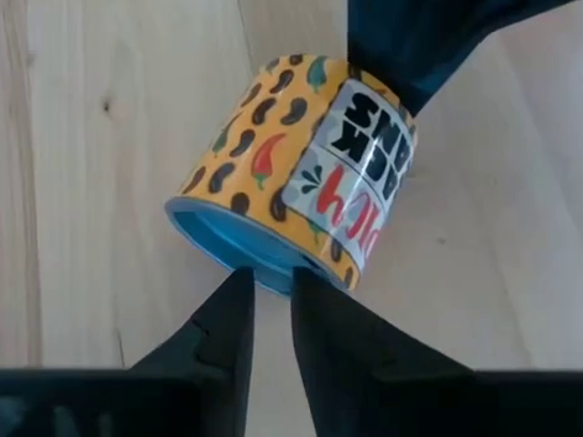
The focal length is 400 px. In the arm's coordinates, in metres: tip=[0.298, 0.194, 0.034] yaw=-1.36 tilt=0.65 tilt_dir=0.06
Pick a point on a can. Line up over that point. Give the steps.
Can: pixel (281, 204)
Where the gripper would land: (251, 295)
Error right in the picture ≈ 0.000 m
Error up in the picture ≈ 0.019 m
Picture right, in the arm's axes = (cos(yaw), sin(yaw)) = (cos(-1.36), sin(-1.36)) = (0.209, -0.978)
Picture up, in the arm's axes = (-sin(yaw), cos(yaw)) = (0.978, 0.209)
Move = error right * picture right + error up * picture up = 0.000 * (0.209, -0.978) + 0.019 * (0.978, 0.209) = (0.019, 0.004) m
New position = tip + move = (0.298, 0.194) + (0.019, 0.004) = (0.317, 0.198) m
Length of the move = sqrt(0.019^2 + 0.004^2) = 0.019 m
Lined up before the move (within 0.02 m)? 0.019 < 0.02, so yes
